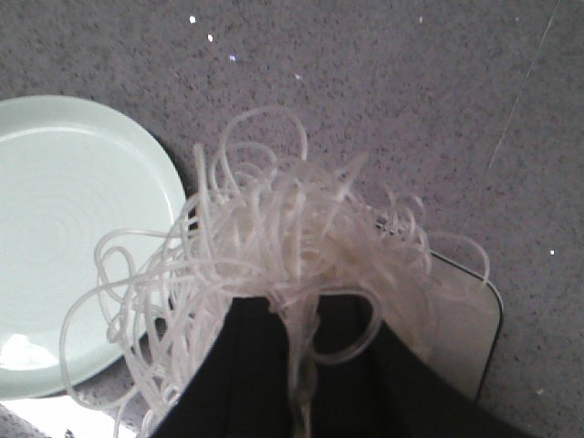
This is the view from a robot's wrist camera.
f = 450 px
1. Need depth of the point at (398, 388) from the camera.
A) 4 cm
B) 8 cm
B) 8 cm
2. Need depth of the point at (408, 373) from the camera.
A) 17 cm
B) 8 cm
B) 8 cm
3. Need depth of the point at (343, 165) from the camera.
A) 32 cm
B) 19 cm
A) 32 cm
4. Need depth of the point at (358, 167) from the camera.
A) 45 cm
B) 32 cm
C) 23 cm
B) 32 cm
5. Need depth of the point at (16, 22) from the camera.
A) 34 cm
B) 13 cm
C) 55 cm
D) 21 cm
A) 34 cm
6. Need depth of the point at (290, 161) from the camera.
A) 32 cm
B) 57 cm
A) 32 cm
7. how far away is the point at (220, 19) from the camera in this shot
A) 36 cm
B) 19 cm
A) 36 cm
